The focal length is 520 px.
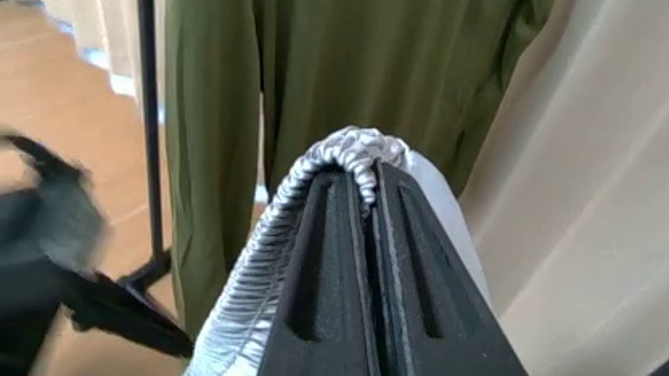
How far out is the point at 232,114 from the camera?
0.413m

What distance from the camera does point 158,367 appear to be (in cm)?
92.4

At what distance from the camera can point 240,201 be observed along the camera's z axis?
0.474 m

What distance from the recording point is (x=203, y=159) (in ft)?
1.361

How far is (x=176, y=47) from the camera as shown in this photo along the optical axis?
1.185 ft

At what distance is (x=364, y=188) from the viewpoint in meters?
0.122

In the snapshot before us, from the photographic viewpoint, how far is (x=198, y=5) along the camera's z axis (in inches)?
13.49

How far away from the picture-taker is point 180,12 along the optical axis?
34.5 cm

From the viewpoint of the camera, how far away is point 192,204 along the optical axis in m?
0.444
